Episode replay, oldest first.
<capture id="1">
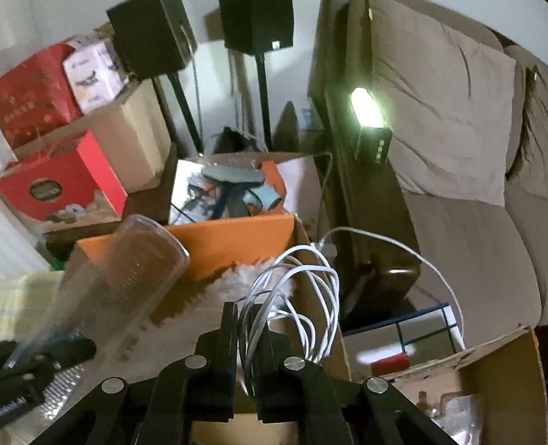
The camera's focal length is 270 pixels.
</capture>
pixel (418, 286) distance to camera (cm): 46.3
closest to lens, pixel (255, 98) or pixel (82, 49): pixel (82, 49)
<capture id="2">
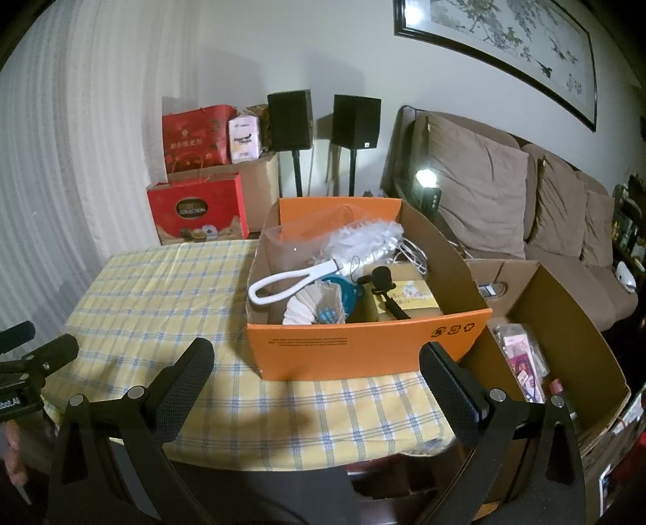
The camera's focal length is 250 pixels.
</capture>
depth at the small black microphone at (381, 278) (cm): 27.6
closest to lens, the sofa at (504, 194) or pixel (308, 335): pixel (308, 335)
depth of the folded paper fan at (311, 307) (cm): 26.1
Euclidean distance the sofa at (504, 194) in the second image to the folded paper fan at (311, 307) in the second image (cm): 99.4
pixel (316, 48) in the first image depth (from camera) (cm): 74.4
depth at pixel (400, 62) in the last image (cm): 78.2
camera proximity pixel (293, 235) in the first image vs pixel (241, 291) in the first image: pixel (241, 291) in the first image
